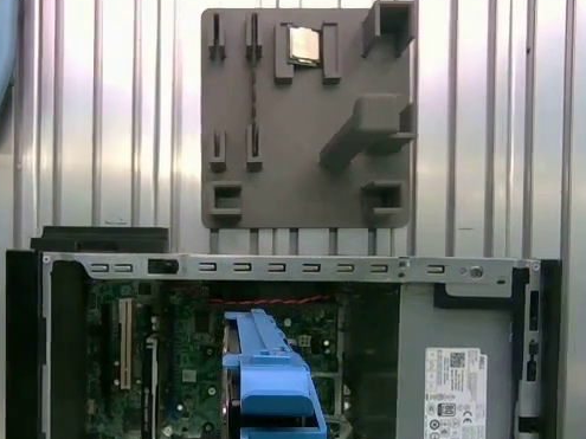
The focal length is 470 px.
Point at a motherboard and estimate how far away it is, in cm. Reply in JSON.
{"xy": [155, 334], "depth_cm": 40.9}
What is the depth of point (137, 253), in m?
0.30
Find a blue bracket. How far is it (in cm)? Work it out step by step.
Location: (284, 432)
Endpoints: (241, 428), (323, 420)
Span in the image = √((323 - 241)² + (428 - 420)²) = 82 px
Actual span ≈ 2.1 cm
Depth = focal length × actual span / span in the image = 470 × 2.1 / 82 = 12.0 cm
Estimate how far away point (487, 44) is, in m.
0.47
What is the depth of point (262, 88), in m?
0.46
